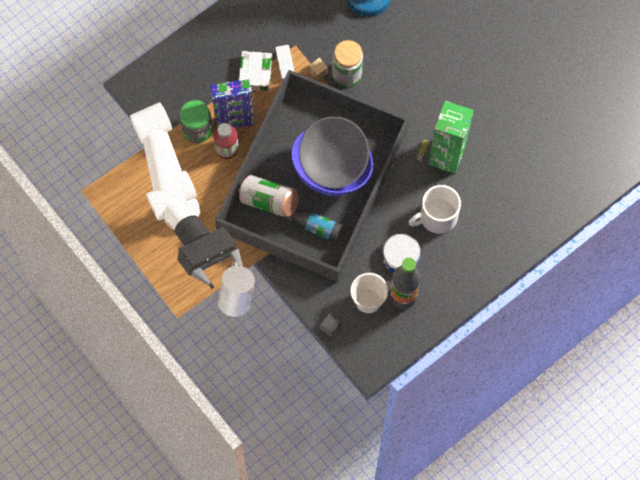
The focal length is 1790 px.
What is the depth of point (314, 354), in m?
4.916
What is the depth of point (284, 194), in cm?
395.5
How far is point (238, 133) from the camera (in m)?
4.113
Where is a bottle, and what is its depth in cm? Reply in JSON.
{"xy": [316, 224], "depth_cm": 399.5}
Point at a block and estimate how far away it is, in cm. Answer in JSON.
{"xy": [330, 325], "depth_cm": 393.1}
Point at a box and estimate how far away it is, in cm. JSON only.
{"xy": [233, 103], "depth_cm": 398.1}
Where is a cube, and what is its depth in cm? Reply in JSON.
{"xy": [318, 69], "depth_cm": 413.3}
